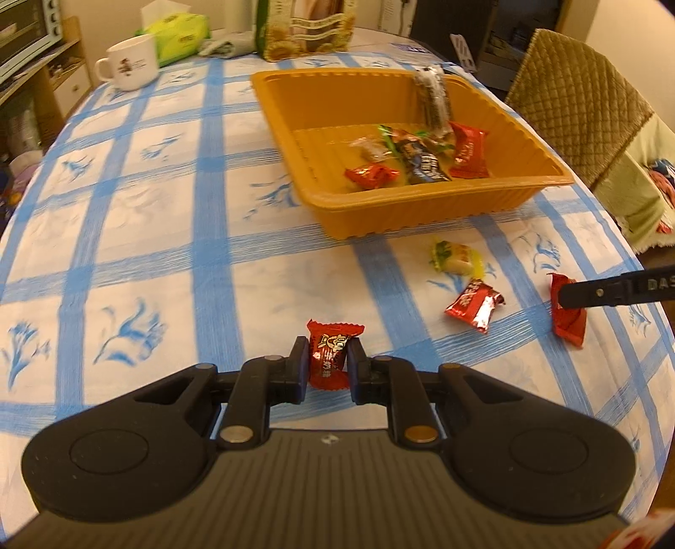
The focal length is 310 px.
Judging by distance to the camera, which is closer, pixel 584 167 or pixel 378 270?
pixel 378 270

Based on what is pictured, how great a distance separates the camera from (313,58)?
0.483 meters

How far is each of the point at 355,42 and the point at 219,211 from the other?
0.592m

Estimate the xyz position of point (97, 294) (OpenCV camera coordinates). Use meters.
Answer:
(-0.174, 0.021, 0.189)

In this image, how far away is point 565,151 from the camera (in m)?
0.671

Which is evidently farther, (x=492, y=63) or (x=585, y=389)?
(x=492, y=63)

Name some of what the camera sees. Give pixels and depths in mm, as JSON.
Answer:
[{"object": "tall snack box", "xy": [304, 25], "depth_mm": 427}, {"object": "green tissue pack", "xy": [177, 33], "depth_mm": 424}, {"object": "yellow candy", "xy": [454, 257], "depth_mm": 226}, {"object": "white mug", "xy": [128, 63], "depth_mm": 341}, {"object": "quilted chair", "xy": [578, 110], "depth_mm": 588}, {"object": "red foil candy", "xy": [474, 305], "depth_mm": 200}]

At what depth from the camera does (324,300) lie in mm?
208

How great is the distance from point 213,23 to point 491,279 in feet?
4.167

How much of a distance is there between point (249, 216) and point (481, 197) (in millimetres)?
191

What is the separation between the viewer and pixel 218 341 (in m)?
0.184

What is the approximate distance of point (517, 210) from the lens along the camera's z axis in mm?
289

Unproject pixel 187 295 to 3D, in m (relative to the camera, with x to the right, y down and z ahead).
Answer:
(-0.097, 0.019, 0.199)

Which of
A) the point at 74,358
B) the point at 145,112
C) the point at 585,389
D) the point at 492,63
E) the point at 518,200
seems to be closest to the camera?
the point at 74,358

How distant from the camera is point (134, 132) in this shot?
1.018 ft

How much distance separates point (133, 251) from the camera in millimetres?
214

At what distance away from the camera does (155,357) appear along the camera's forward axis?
172mm

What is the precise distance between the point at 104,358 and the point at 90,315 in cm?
3.8
